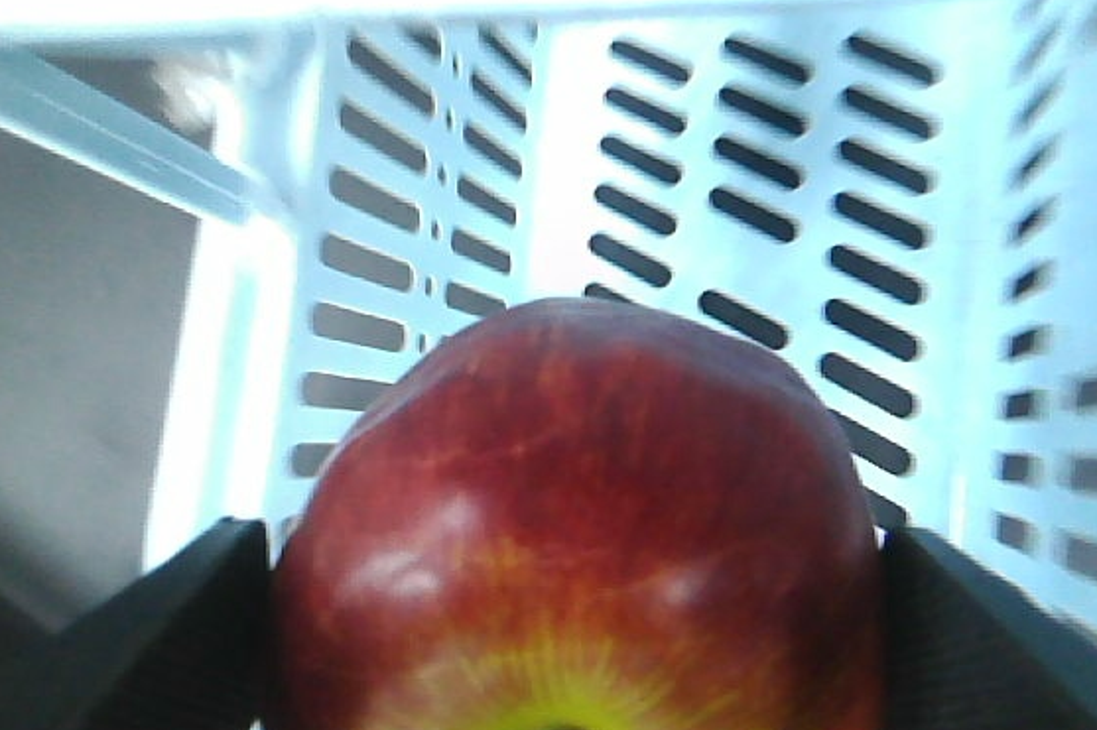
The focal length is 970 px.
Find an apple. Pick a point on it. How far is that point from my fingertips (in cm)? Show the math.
Where the fingertips would meet: at (575, 595), depth ≈ 12.0 cm
Apple: at (574, 597), depth ≈ 9.2 cm
Forward = object depth - fingertip depth = 9.2 - 12.0 = -2.8 cm
Right of the fingertips ≈ 0.0 cm
Down from the fingertips ≈ -0.7 cm
Distance = sqrt(forward^2 + right^2 + down^2) = sqrt((-2.8)^2 + 0.0^2 + (-0.7)^2) = 2.9 cm
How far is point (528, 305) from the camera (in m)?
0.119
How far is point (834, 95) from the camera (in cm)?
30.5
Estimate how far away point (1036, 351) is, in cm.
25.3
